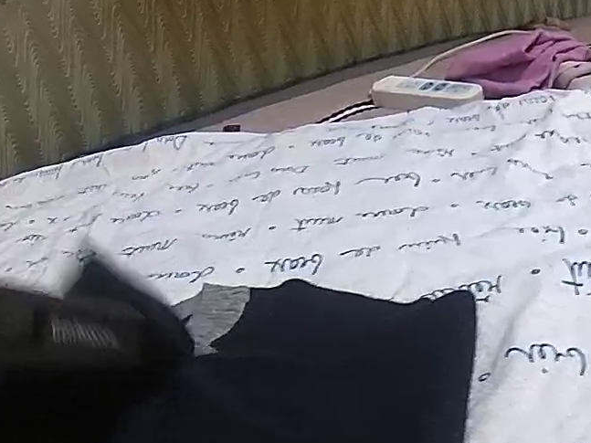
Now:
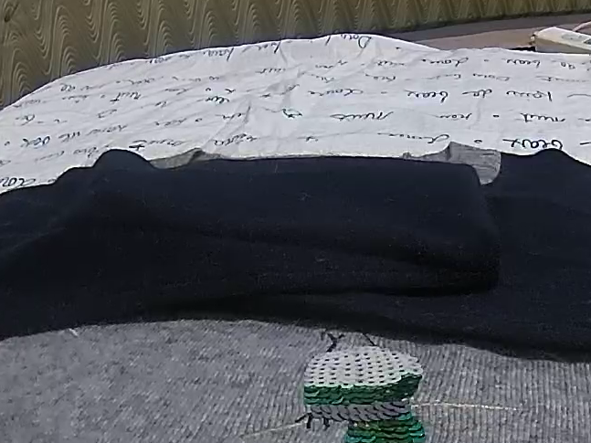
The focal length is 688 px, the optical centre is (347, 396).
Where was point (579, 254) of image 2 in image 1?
[270, 428]
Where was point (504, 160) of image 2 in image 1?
[251, 298]
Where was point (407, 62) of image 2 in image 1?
[217, 161]
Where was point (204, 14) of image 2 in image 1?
[48, 119]
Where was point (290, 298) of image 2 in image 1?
out of view
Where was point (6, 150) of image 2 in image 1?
out of view
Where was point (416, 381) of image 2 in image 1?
out of view
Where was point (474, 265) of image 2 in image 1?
out of view
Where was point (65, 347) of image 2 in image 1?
out of view
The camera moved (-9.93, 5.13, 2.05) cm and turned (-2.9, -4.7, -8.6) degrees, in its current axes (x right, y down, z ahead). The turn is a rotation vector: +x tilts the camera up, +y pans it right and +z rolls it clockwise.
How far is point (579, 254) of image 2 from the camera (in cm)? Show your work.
Same point in image 1: (270, 428)
Lens distortion: too large to triangulate
Estimated depth ≈ 25.3 cm
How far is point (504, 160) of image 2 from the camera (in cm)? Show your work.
Same point in image 1: (251, 298)
Lens distortion: too large to triangulate
Estimated depth ≈ 35.9 cm
